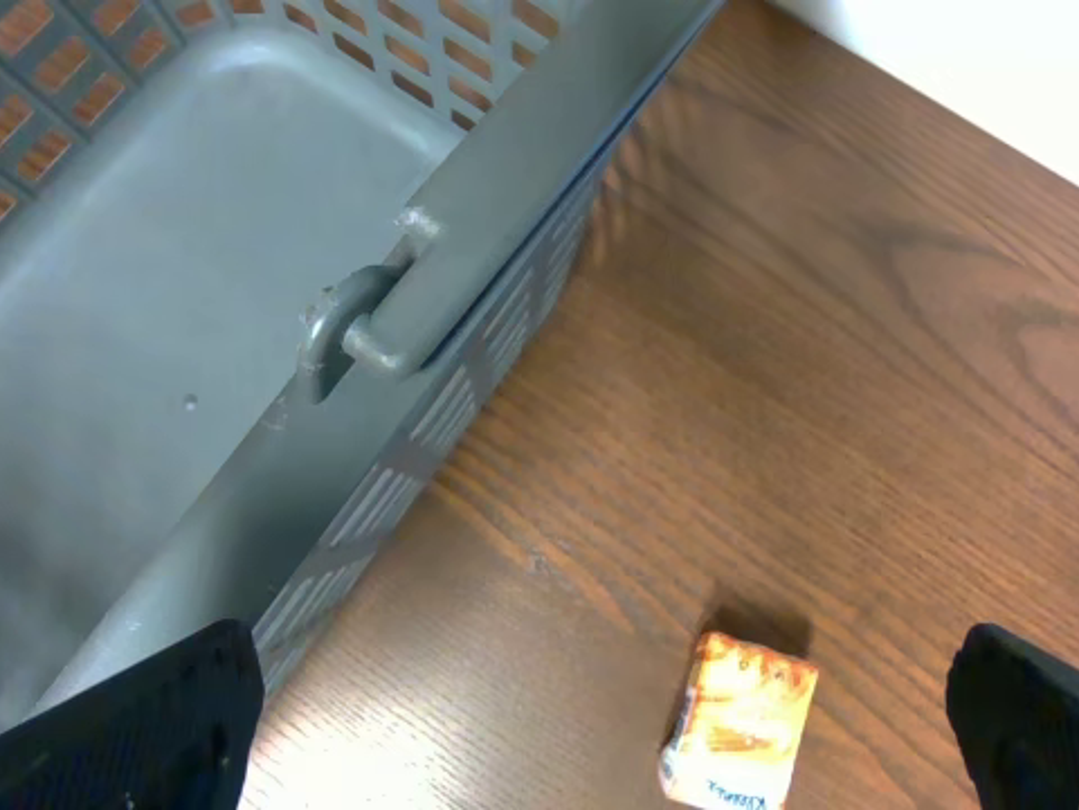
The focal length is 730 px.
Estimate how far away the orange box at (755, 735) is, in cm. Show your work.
True span ≈ 5.4 cm
Endpoints: (681, 711), (796, 749)
Apparent span = √((796 - 681)² + (749 - 711)²) = 121 px
Distance from the camera = focal length · true span / apparent span = 730 · 5.4 / 121 = 32.6 cm
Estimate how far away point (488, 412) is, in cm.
37.7
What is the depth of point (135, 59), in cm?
37.0
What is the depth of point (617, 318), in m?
0.391
